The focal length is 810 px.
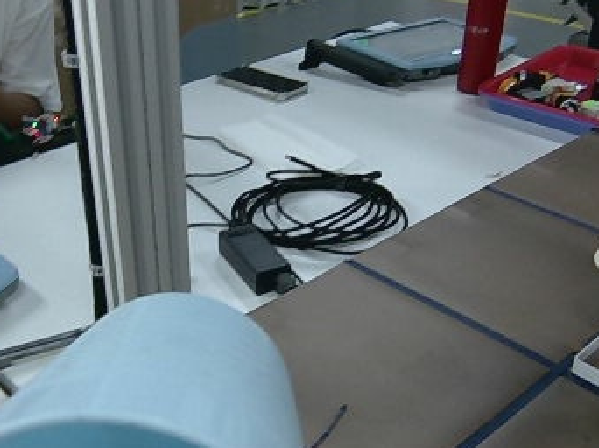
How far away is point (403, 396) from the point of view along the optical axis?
2.227ft

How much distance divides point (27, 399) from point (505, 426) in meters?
0.561

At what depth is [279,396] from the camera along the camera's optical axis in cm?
17.8

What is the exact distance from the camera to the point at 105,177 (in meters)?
0.563

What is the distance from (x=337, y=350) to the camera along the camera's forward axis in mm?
736

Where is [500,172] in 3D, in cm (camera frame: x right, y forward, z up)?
(30.4, 125.7, 7.8)

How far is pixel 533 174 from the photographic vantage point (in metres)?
1.102

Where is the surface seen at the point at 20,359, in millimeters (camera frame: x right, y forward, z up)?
(-280, 798, -136)

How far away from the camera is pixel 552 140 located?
136.1 cm

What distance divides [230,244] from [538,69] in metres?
0.901

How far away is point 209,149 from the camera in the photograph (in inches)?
52.82

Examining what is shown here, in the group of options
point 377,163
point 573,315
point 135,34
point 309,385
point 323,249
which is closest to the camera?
point 135,34

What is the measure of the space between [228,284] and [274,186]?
0.266m

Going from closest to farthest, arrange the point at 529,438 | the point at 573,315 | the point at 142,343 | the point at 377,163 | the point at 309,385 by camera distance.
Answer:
the point at 142,343 < the point at 529,438 < the point at 309,385 < the point at 573,315 < the point at 377,163

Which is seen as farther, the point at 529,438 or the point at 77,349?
the point at 529,438

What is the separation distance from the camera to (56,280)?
0.953m

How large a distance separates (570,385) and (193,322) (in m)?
0.577

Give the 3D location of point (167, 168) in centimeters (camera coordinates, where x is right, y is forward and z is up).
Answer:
(-9.5, 58.3, 4.0)

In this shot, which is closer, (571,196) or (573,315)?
(573,315)

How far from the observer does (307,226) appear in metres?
1.070

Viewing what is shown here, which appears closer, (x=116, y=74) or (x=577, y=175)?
(x=116, y=74)

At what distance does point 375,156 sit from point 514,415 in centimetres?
72.2

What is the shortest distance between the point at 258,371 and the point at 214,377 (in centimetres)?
2.2
